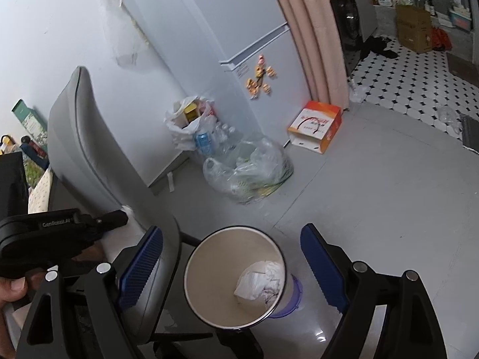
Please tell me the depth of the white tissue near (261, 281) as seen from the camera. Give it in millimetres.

551 mm

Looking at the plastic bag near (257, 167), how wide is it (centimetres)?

34.8 cm

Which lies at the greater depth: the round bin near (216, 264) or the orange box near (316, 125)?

the orange box

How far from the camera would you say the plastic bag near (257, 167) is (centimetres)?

83.7 cm

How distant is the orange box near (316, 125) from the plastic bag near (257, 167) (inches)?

15.8 in

